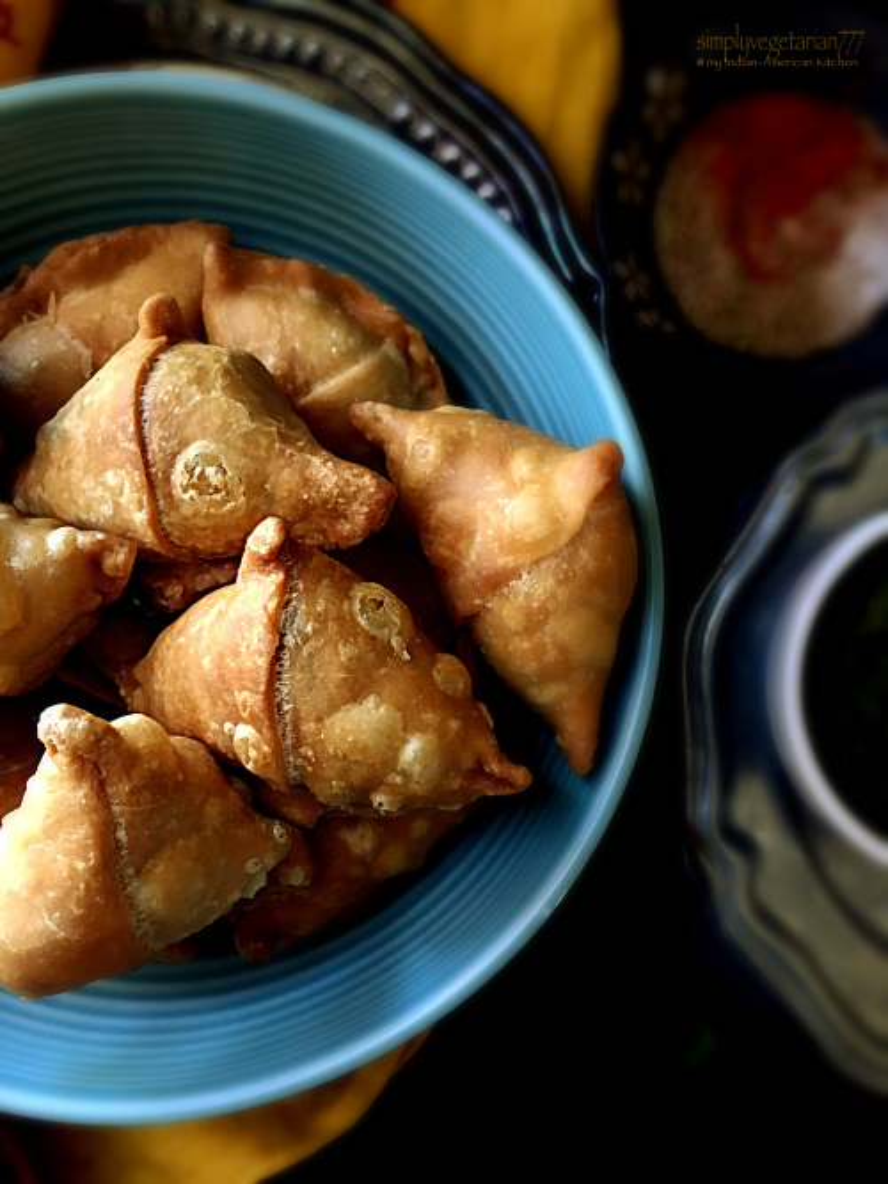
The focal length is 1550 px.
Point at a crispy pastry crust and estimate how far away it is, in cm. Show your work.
Location: (320, 686)
Endpoints: (171, 625), (526, 778)
Size in pixels = √((526 - 171)² + (778 - 625)²) = 387 px
Actual size ≈ 8.2 cm
Depth = focal length · actual size / size in pixels = 1550 · 8.2 / 387 = 32.8 cm
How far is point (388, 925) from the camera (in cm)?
36.4
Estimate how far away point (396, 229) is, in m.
0.364
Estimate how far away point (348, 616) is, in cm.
32.7
